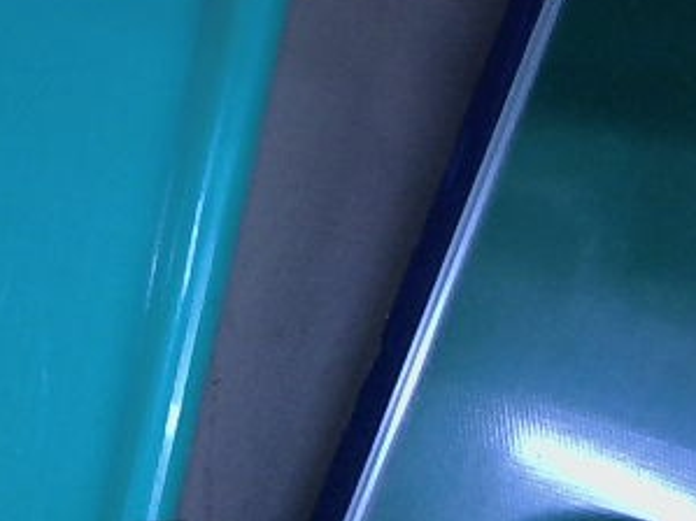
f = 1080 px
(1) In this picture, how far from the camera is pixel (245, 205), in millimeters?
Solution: Relative to the camera, pixel (245, 205) sits at a depth of 255 millimeters.
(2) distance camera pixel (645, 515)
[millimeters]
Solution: Looking through the camera, pixel (645, 515) is about 195 millimeters away.
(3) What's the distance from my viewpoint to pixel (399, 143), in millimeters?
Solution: Relative to the camera, pixel (399, 143) sits at a depth of 249 millimeters.
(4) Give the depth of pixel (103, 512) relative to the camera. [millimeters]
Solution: The depth at pixel (103, 512) is 273 millimeters.
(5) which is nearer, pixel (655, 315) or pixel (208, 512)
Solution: Of pixel (655, 315) and pixel (208, 512), the shallower in depth is pixel (655, 315).
